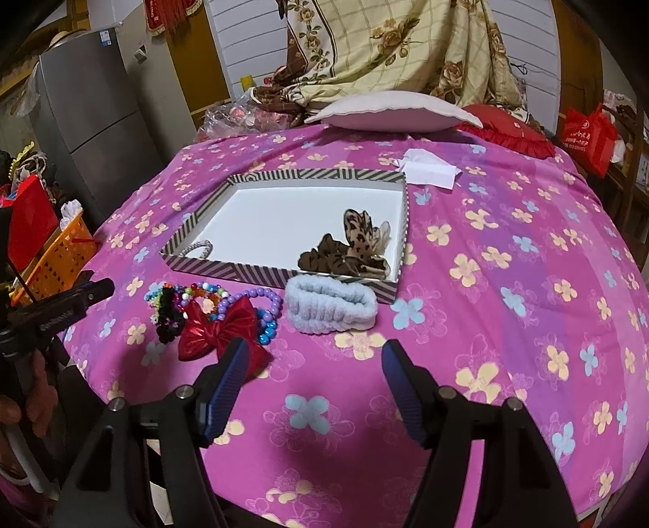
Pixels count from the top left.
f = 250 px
### Could you check if the red cushion at column 503, row 130 is to the left or right of the pale blue scrunchie in this image?
A. left B. right
B. right

### Which horizontal direction in the frame leads the red cushion at column 503, row 130 to the red bow?
A. right B. left
B. left

### So in this shot, is the striped tray at column 264, row 275 right or left of the red cushion at column 503, row 130?
A. left B. right
A. left

### To head to the red cushion at column 503, row 130, should the red bow move down or up in the image?
A. up B. down
A. up

### Toward the pale blue scrunchie in the image: is the red cushion at column 503, row 130 moved up or down?
A. up B. down
B. down

### In camera depth, does carrying the red cushion at column 503, row 130 to the striped tray at column 264, row 275 take it farther from the lens or closer to the lens?
A. farther B. closer
B. closer

### Is the pale blue scrunchie narrow enough to fit between fingers with a 30 mm opening?
A. Yes B. No
B. No

